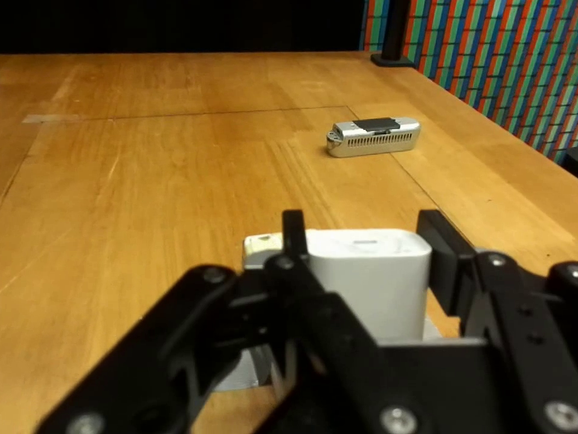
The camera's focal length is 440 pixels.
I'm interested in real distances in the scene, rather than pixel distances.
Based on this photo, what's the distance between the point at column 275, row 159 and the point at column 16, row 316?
23.5 centimeters
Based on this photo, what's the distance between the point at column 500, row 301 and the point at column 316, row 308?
4.3 centimeters
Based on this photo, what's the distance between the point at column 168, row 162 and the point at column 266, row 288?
29.2 centimeters
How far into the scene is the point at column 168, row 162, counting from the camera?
38.5 centimeters
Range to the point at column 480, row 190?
36.7 centimeters
